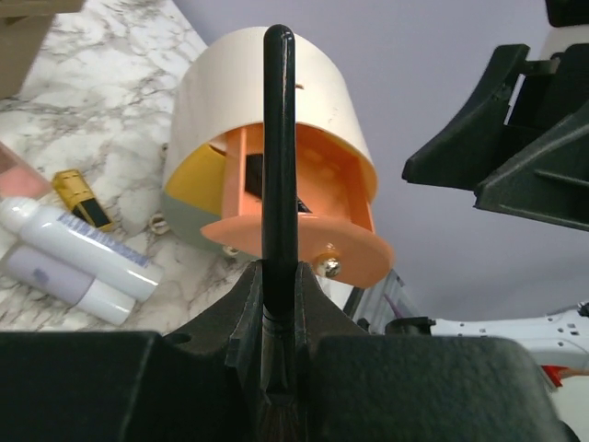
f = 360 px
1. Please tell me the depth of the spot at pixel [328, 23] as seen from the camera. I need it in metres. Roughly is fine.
about 0.66 metres
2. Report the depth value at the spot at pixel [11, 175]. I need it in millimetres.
about 357 millimetres
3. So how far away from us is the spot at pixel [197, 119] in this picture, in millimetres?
about 361 millimetres
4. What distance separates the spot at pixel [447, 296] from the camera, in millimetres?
about 817 millimetres
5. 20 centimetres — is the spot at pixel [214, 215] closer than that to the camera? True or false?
false
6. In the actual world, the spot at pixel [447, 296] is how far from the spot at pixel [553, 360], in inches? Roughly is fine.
about 15 inches
